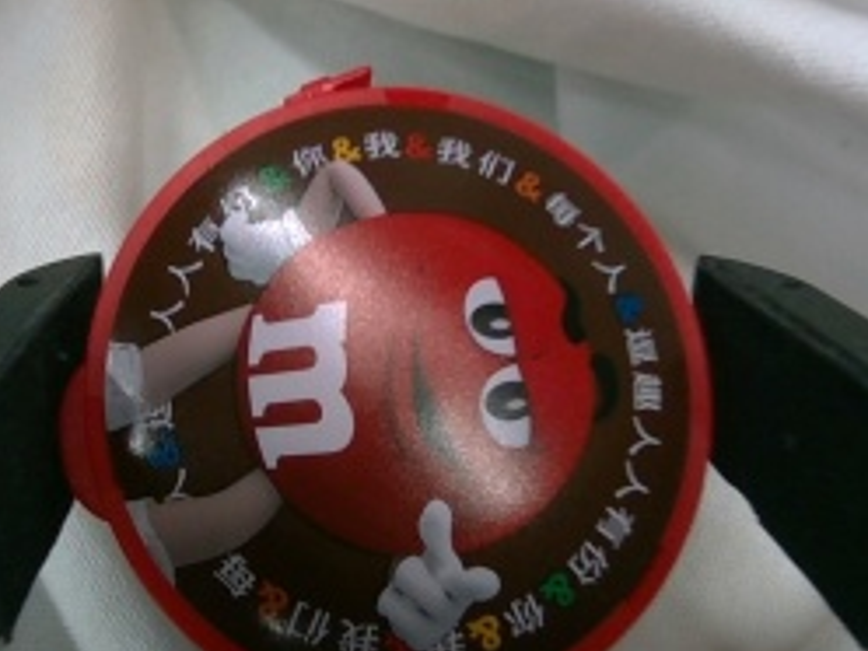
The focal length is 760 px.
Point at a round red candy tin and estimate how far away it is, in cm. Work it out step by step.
Location: (386, 411)
Endpoints: (82, 367), (705, 367)
Span in pixels = 705 - 82 = 623 px
Real span ≈ 6.4 cm
Depth = focal length × real span / span in pixels = 760 × 6.4 / 623 = 7.8 cm
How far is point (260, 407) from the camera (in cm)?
7.3
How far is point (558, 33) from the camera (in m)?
0.118
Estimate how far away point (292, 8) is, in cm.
16.5
